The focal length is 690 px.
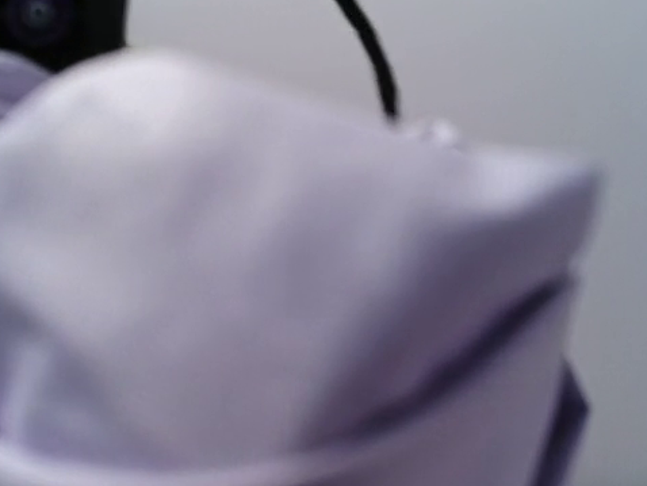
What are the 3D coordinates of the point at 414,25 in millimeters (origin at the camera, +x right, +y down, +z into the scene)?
(81, -191, 593)

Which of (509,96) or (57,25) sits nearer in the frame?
(57,25)

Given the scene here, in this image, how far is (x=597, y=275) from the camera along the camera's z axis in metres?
0.670

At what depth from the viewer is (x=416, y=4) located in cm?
58.7

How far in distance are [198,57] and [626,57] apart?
393 millimetres

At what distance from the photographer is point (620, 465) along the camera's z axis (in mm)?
737

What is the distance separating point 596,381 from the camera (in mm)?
704

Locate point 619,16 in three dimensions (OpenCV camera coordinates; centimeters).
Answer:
(27.3, -20.9, 60.0)

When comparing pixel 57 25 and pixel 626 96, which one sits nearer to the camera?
pixel 57 25

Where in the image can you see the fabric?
[260, 329]

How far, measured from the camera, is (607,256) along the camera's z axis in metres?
0.665

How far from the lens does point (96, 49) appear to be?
14.9 centimetres

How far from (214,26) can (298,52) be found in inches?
3.03

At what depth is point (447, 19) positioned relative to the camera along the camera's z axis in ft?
1.943

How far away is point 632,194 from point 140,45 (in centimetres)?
48.4

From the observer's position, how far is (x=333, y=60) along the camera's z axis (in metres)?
0.604

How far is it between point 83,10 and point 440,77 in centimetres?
49.8
